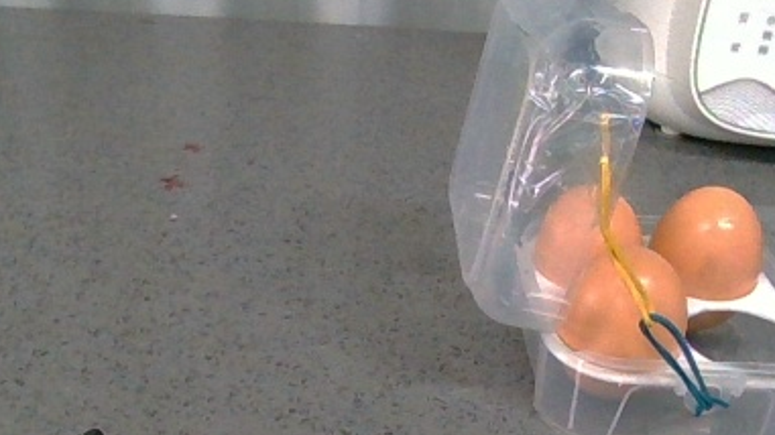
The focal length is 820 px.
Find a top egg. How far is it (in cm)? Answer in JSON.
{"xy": [708, 236], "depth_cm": 29.6}
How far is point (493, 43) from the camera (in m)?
0.269
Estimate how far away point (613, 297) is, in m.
0.258
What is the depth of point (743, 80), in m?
0.466
